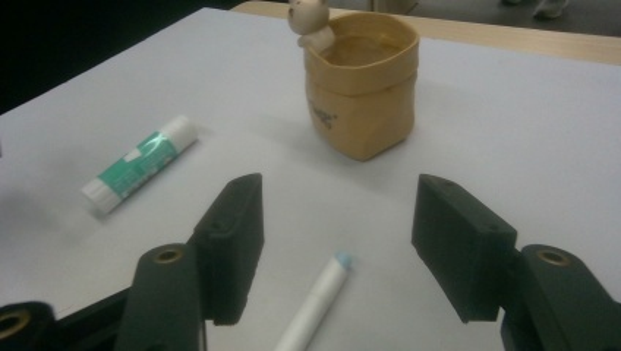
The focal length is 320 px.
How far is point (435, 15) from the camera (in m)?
1.88
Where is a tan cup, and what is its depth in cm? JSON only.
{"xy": [361, 75], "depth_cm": 18.2}
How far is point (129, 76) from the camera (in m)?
0.40
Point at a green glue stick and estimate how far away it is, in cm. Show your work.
Position in the image: (110, 187)
Opposite edges: (92, 202), (191, 123)
Size in pixels = √((191 - 92)² + (202 - 123)²) = 127 px
Actual size ≈ 9.5 cm
Depth = focal length × actual size / size in pixels = 320 × 9.5 / 127 = 23.9 cm
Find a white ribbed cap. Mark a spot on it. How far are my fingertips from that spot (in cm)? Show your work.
Where the fingertips would meet: at (335, 200), depth ≈ 11.2 cm
White ribbed cap: at (179, 130), depth ≈ 26.6 cm
Ahead = object depth - fingertip depth = 26.6 - 11.2 = 15.4 cm
Right of the fingertips ≈ -11.8 cm
Down from the fingertips ≈ -4.7 cm
Straight-line distance = √(ahead² + right² + down²) = √(15.4² + (-11.8)² + (-4.7)²) = 20.0 cm
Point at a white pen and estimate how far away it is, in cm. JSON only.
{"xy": [298, 332], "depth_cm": 15.6}
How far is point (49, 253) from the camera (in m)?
0.22
